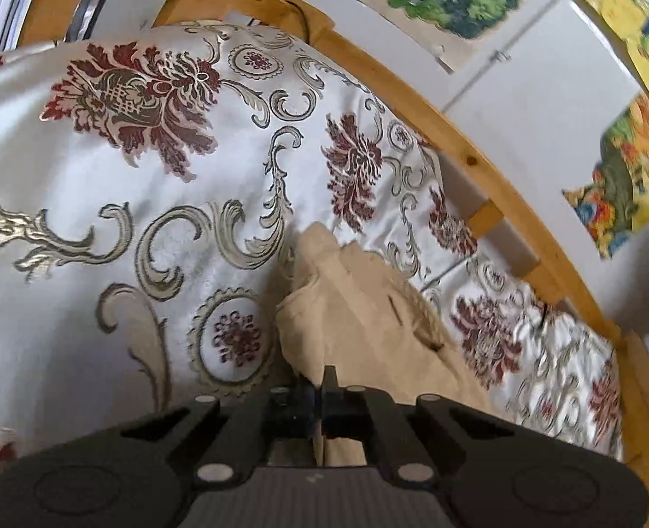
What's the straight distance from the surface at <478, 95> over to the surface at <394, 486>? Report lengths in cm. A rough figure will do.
76 cm
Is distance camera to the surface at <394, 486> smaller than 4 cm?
No
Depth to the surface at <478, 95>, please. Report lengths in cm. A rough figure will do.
61 cm
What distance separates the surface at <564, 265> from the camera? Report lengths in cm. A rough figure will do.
65 cm
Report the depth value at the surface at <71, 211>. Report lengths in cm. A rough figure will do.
14 cm
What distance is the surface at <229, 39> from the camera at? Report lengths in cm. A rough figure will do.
35 cm
